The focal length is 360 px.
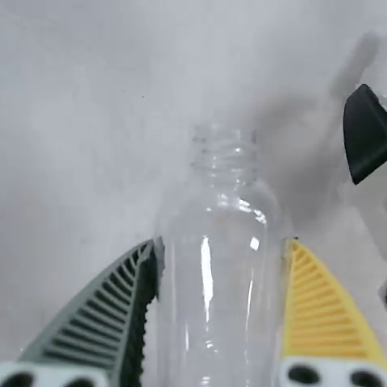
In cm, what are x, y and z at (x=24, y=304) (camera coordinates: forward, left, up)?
(24.8, 11.3, -7.5)

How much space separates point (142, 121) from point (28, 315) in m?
0.151

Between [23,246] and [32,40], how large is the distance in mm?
130

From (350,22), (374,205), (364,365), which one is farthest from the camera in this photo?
(350,22)

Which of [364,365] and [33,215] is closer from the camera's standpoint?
[364,365]

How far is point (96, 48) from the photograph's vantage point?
0.745ft

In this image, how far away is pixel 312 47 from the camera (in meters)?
0.226

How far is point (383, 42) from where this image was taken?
22.6cm

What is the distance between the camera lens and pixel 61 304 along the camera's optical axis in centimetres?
24.8

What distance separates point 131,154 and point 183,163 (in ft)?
0.112

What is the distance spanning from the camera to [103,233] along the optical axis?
0.241 metres

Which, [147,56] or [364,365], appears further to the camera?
[147,56]

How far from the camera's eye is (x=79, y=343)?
83mm

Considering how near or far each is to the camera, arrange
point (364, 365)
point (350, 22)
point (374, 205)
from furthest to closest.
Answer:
point (350, 22)
point (374, 205)
point (364, 365)

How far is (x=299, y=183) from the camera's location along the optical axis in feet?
0.774

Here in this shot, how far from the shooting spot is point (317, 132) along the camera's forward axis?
232 mm

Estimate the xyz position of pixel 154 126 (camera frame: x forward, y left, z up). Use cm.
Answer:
(23.2, 2.5, 4.2)

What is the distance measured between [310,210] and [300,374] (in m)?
0.175

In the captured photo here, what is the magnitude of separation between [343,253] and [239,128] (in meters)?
0.108

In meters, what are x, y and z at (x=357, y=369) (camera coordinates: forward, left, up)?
(0.073, -0.033, -0.036)

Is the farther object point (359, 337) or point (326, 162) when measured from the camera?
point (326, 162)

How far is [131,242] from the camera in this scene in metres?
0.241
